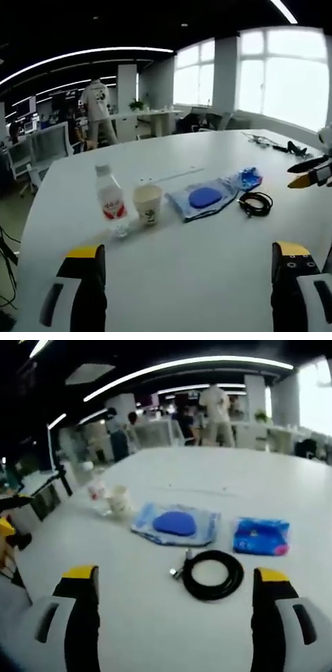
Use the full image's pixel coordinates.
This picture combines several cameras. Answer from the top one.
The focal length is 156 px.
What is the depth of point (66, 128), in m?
1.055
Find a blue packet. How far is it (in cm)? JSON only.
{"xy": [249, 178], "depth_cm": 56.6}
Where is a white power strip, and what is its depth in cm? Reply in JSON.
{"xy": [169, 175], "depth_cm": 59.9}
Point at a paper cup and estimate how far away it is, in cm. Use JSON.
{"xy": [148, 203], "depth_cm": 32.5}
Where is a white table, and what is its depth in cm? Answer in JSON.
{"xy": [227, 293], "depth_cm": 21.7}
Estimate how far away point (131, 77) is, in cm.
437.5
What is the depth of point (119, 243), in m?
0.309
